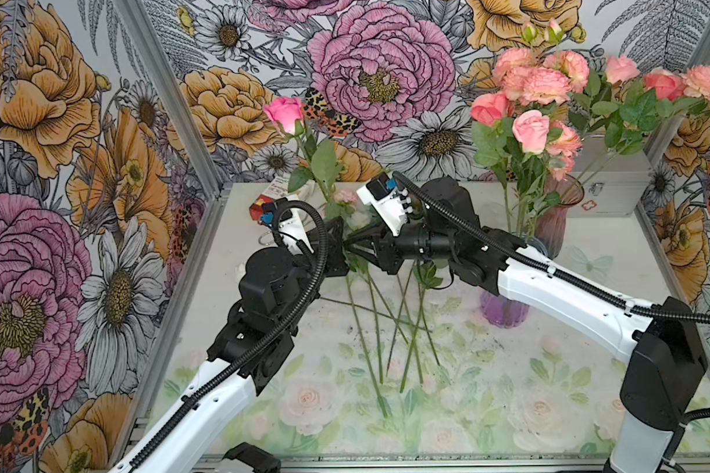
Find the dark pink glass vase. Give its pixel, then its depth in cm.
(552, 220), 98.2 cm
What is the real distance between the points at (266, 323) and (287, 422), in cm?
36.7
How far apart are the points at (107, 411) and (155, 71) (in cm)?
70.1
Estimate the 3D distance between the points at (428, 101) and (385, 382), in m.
0.652
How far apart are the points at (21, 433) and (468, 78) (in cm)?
103.2
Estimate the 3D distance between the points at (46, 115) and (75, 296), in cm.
30.1
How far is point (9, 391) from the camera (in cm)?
62.7
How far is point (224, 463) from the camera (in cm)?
63.6
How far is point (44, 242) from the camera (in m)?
0.686
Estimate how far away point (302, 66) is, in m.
1.006
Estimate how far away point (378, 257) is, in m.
0.691
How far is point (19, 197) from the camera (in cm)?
64.3
